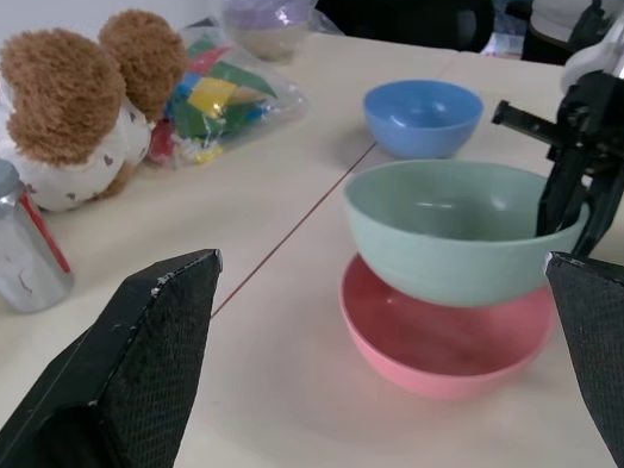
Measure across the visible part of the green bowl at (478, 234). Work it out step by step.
Physical size ≈ 11.4 cm
Edge pixels: (353, 234), (579, 234)
Apparent size = 579 - 353 = 226 px
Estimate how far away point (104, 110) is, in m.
0.34
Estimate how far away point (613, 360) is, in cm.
7.6
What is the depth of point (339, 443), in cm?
24.8
